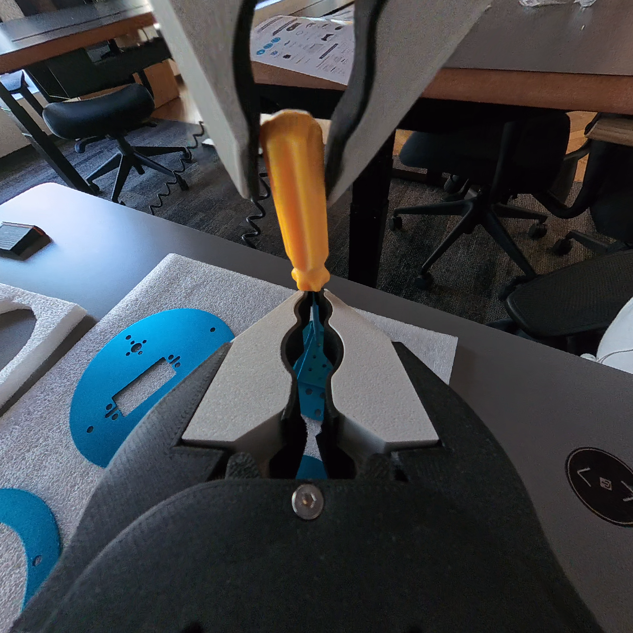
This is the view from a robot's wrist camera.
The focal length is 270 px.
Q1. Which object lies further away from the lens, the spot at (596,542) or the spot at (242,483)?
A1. The spot at (596,542).

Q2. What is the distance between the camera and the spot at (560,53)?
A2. ~32.0 cm.

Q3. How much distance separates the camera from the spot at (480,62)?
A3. ~32.6 cm.

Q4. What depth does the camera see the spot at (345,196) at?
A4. ~152.9 cm.

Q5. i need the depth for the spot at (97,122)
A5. ~131.8 cm.

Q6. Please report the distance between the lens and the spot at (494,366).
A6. ~18.1 cm.

